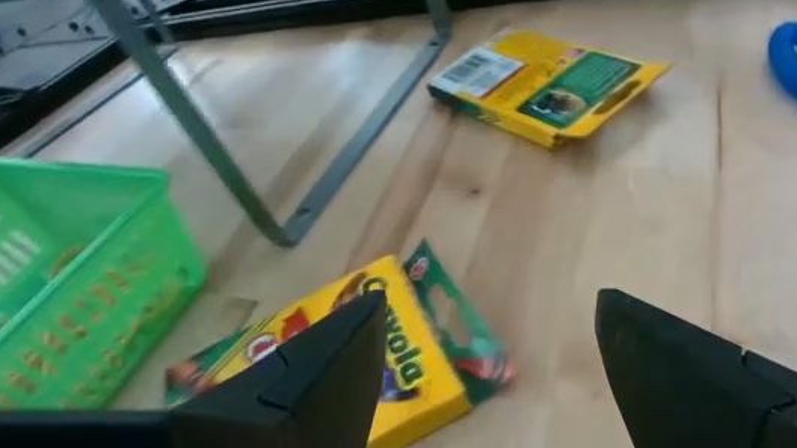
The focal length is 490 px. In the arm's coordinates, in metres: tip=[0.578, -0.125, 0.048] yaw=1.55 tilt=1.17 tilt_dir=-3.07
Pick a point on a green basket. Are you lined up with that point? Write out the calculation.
Green basket: pixel (85, 270)
Where the gripper would land, going straight down: (526, 421)
Gap right in the image ≈ -0.144 m
Gap up in the image ≈ 0.045 m
Image right, in the arm's axes = (cos(yaw), sin(yaw)) = (cos(1.55), sin(1.55)) = (0.021, 1.000)
Image up, in the arm's axes = (-sin(yaw), cos(yaw)) = (-1.000, 0.021)
Move = gap right · image right + gap up · image up = -0.144 · (0.021, 1.000) + 0.045 · (-1.000, 0.021) = (-0.048, -0.143) m
Goal = tip + move = (0.578, -0.125) + (-0.048, -0.143) = (0.530, -0.268) m
Distance to move = √((-0.048)² + (-0.143)²) = 0.151 m
Lined up (within 0.02 m)? 0.151 ≥ 0.02, so no
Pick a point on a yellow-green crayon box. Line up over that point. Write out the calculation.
Yellow-green crayon box: pixel (541, 86)
Where the gripper would land, going straight down: (526, 421)
Gap right in the image ≈ 0.029 m
Gap up in the image ≈ 0.172 m
Image right, in the arm's axes = (cos(yaw), sin(yaw)) = (cos(1.55), sin(1.55)) = (0.021, 1.000)
Image up, in the arm's axes = (-sin(yaw), cos(yaw)) = (-1.000, 0.021)
Move = gap right · image right + gap up · image up = 0.029 · (0.021, 1.000) + 0.172 · (-1.000, 0.021) = (-0.171, 0.033) m
Goal = tip + move = (0.578, -0.125) + (-0.171, 0.033) = (0.407, -0.092) m
Distance to move = √((-0.171)² + 0.033²) = 0.174 m
Already lined up (within 0.02 m)? 0.174 ≥ 0.02, so no
